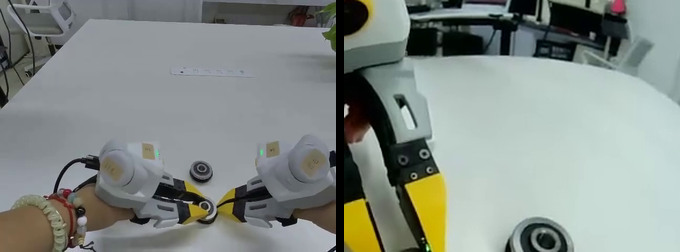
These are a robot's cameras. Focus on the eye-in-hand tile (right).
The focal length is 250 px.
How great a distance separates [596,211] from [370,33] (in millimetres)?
208

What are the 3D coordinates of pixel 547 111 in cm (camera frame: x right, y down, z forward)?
(5.2, -2.3, 35.6)

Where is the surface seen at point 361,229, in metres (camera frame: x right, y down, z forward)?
(-0.065, 0.044, 0.085)

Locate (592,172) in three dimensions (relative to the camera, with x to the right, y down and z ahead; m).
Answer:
(0.087, 0.043, 0.247)

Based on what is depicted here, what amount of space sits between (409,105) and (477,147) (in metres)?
0.118

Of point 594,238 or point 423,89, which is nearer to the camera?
point 594,238

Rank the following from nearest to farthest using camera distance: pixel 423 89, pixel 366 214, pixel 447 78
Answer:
pixel 366 214, pixel 423 89, pixel 447 78

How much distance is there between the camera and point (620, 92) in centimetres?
61.6

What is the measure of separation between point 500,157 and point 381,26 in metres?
0.160

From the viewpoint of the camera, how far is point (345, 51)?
0.099 meters

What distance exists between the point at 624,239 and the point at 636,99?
1.732ft

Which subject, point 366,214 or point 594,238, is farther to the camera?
point 594,238

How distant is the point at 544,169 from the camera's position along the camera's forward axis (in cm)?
23.1

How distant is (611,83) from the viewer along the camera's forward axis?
26.31 inches

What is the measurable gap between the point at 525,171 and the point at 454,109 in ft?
0.439

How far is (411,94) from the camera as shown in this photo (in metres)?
0.131

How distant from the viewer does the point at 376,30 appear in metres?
0.105

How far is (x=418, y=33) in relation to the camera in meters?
3.105

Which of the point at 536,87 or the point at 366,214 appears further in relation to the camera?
the point at 536,87

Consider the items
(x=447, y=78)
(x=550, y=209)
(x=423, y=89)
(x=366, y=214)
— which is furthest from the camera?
(x=447, y=78)

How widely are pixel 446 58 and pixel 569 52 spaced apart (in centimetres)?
185.0

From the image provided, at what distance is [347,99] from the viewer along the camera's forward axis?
137 mm

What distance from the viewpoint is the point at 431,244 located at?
10.0cm
